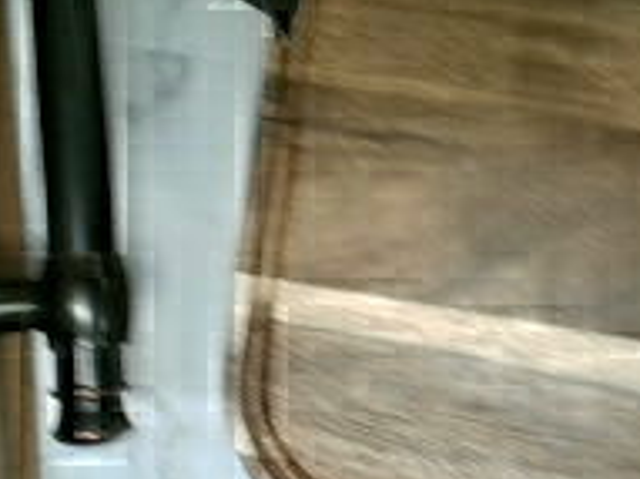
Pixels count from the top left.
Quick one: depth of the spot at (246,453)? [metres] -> ~0.372 metres
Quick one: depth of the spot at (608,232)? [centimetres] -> ~36.5 centimetres
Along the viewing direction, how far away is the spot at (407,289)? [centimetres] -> ~37.0 centimetres
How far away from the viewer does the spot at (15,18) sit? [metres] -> ~0.399 metres
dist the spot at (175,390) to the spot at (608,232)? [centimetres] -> ~16.9 centimetres
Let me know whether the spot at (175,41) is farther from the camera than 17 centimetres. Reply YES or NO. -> YES
